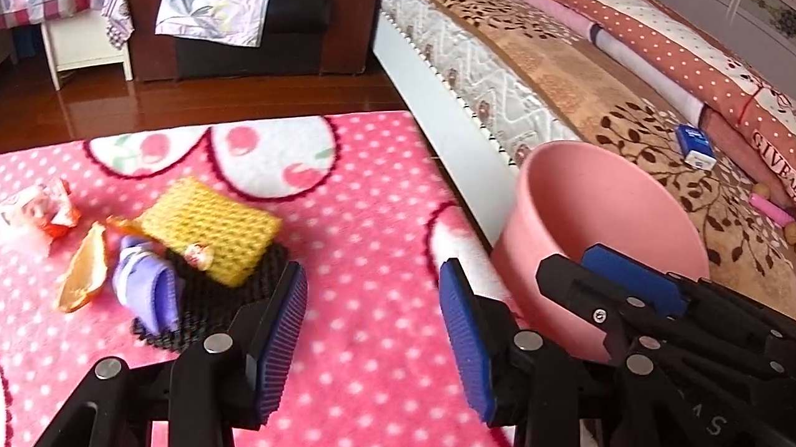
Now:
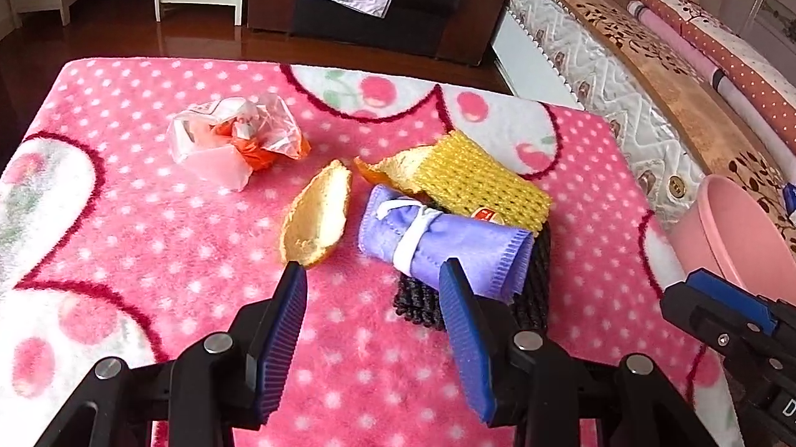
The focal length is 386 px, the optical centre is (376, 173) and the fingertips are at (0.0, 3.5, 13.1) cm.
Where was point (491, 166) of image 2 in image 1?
[216, 202]
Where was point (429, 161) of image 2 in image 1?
[155, 210]
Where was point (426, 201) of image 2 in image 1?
[158, 244]
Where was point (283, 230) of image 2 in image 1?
[64, 283]
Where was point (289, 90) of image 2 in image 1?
[87, 163]
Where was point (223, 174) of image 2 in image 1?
[33, 247]
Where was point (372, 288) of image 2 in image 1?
[127, 321]
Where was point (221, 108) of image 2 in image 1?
[21, 197]
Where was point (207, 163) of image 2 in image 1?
[22, 240]
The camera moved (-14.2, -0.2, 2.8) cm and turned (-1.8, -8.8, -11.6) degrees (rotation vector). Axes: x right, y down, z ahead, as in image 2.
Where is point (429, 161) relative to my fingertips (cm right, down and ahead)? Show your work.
Same point in image 1: (155, 210)
Lens distortion: too large to triangulate
Depth by eye ≈ 21.8 cm
Right of the camera = (x − centre x) × depth ÷ focal length = (429 − 376) × 21.8 ÷ 386 = 3.0 cm
Down from the camera = (y − centre y) × depth ÷ focal length = (161 − 173) × 21.8 ÷ 386 = -0.7 cm
Offset = (right, down, depth) − fingertips = (3.0, -0.7, 21.8) − (0.0, 3.5, 13.1) = (3.0, -4.2, 8.7) cm
Would the fingertips close on that exact spot? no
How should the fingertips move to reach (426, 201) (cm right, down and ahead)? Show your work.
Same point in image 1: (158, 244)
Lens distortion: too large to triangulate
Depth by eye ≈ 22.2 cm
Right of the camera = (x − centre x) × depth ÷ focal length = (426 − 376) × 22.2 ÷ 386 = 2.9 cm
Down from the camera = (y − centre y) × depth ÷ focal length = (201 − 173) × 22.2 ÷ 386 = 1.6 cm
Offset = (right, down, depth) − fingertips = (2.9, 1.6, 22.2) − (0.0, 3.5, 13.1) = (2.9, -1.9, 9.1) cm
Would the fingertips close on that exact spot? no
